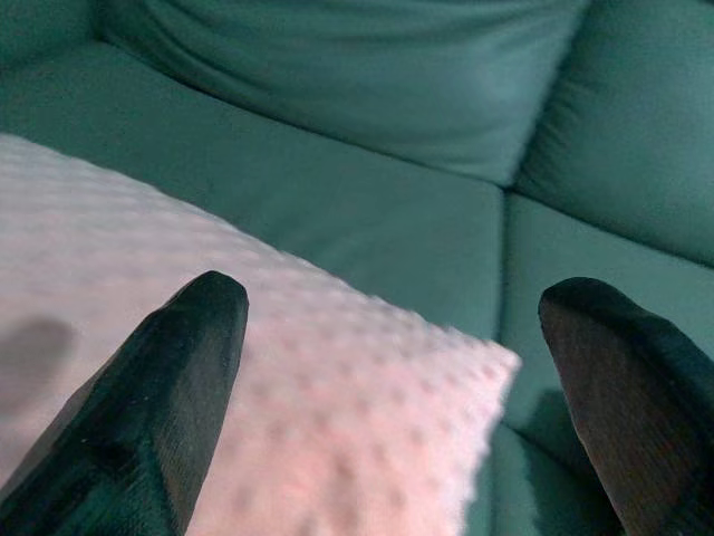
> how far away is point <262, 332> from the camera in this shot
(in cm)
21.4 centimeters
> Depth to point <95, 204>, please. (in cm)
25.4 centimeters
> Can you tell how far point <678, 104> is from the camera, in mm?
457 millimeters
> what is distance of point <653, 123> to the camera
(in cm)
46.6 centimeters
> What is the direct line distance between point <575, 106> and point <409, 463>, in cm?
44.9 centimeters
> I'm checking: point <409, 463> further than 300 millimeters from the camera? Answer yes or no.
no
